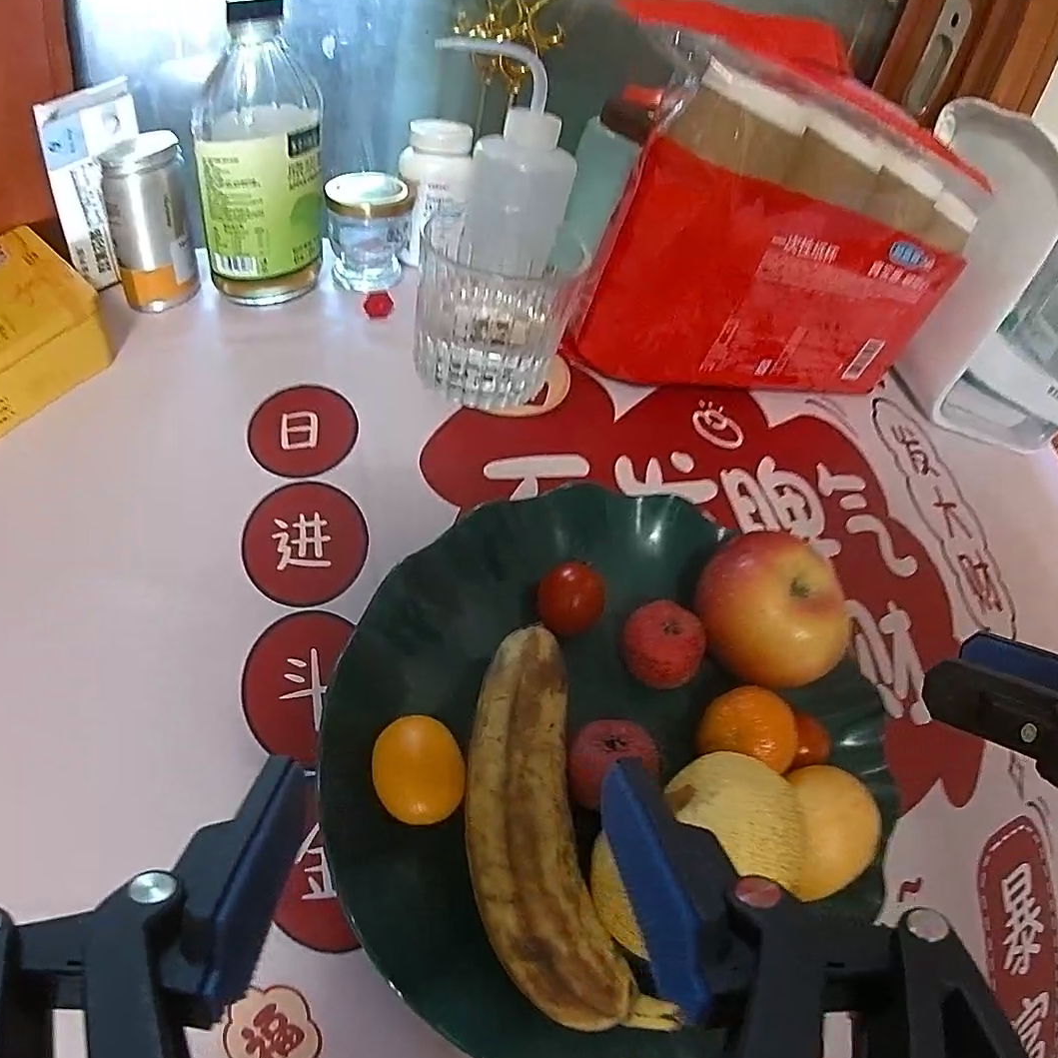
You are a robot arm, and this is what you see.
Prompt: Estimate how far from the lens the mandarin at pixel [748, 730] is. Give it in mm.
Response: 202 mm

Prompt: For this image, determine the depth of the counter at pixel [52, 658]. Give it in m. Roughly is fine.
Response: 0.22 m

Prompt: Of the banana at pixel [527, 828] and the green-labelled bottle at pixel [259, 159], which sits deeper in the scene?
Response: the green-labelled bottle

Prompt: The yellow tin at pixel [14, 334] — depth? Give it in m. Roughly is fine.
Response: 0.25 m

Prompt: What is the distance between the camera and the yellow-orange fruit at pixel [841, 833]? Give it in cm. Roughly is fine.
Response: 17 cm

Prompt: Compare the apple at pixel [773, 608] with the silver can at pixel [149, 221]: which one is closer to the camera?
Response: the apple

